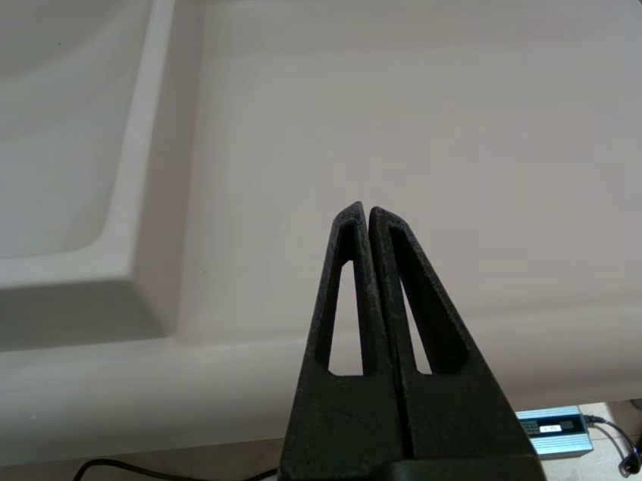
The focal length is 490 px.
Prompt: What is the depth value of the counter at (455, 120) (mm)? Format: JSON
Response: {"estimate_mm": 348}

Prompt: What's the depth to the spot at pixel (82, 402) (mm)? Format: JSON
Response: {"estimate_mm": 219}

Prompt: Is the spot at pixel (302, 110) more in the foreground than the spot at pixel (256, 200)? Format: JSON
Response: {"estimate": false}

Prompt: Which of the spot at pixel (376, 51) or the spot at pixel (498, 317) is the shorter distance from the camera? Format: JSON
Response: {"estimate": "spot at pixel (498, 317)"}

